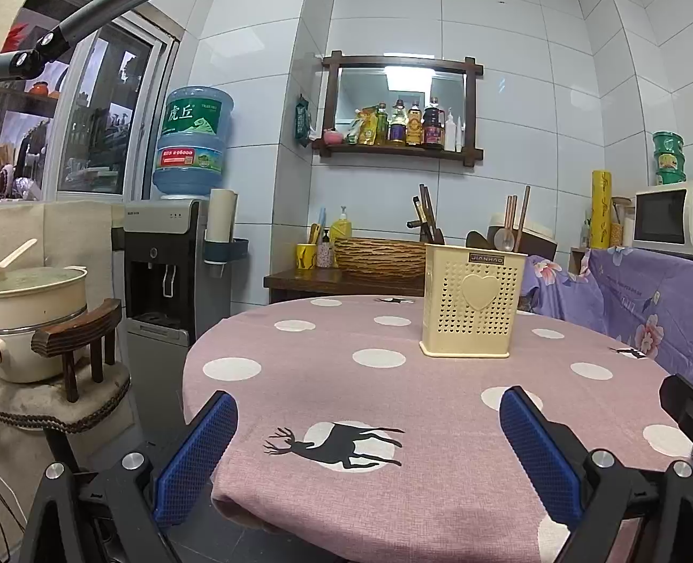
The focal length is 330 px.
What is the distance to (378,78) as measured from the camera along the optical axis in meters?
1.406

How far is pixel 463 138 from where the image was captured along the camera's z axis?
1.353 meters

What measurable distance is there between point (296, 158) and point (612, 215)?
1.418 meters

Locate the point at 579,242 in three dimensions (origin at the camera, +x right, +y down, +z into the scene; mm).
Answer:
(1148, -209, 1320)

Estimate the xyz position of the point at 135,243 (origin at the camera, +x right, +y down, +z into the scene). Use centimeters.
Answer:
(-72.8, -13.9, 95.4)

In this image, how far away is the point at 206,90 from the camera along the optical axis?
0.919 meters

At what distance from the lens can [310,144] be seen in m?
1.458

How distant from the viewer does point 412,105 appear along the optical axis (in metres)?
1.360

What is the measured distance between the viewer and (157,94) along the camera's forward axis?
1.010 metres

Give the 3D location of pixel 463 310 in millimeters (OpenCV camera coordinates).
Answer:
(162, 39, 432)

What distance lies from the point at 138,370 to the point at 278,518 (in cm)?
114.5

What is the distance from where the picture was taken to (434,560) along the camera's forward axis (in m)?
0.128

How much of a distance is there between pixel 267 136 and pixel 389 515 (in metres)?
1.229

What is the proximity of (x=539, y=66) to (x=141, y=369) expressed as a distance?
7.515ft

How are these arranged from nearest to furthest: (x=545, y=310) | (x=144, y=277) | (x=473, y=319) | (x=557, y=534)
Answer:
(x=557, y=534), (x=473, y=319), (x=545, y=310), (x=144, y=277)

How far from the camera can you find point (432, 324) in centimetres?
44.0

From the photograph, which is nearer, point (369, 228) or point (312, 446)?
point (312, 446)

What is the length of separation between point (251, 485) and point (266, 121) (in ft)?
4.006

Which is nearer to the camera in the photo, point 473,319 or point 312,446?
point 312,446

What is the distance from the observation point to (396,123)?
133.4 centimetres

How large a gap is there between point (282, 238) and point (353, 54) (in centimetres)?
105.0

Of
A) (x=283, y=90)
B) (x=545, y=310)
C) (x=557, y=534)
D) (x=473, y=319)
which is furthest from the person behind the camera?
(x=283, y=90)
